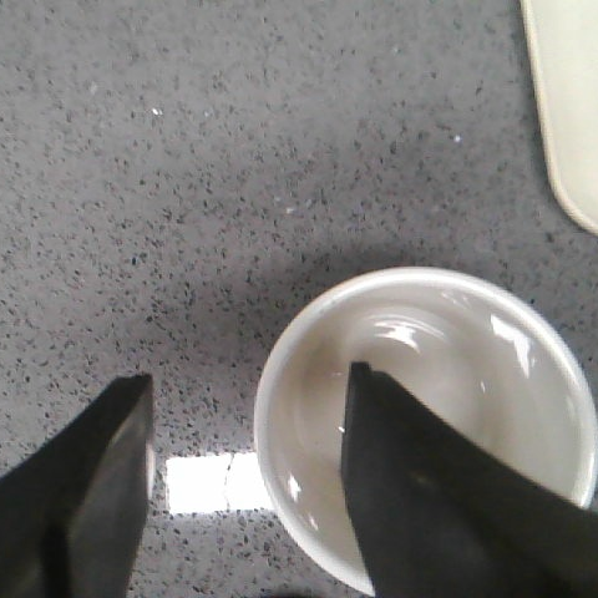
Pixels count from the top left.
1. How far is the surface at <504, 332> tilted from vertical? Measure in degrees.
15°
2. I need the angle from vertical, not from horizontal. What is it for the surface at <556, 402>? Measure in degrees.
24°
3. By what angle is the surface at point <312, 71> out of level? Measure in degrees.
0°
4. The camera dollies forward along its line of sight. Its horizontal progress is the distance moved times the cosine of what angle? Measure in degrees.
84°
